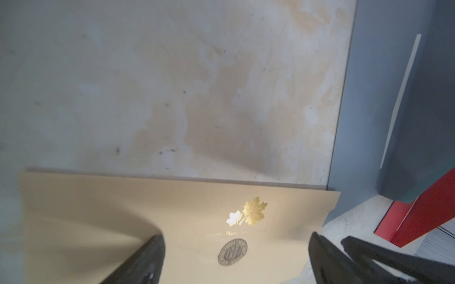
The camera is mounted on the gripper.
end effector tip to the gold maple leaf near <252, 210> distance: 3 centimeters
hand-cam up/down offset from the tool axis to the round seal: 4 centimeters down
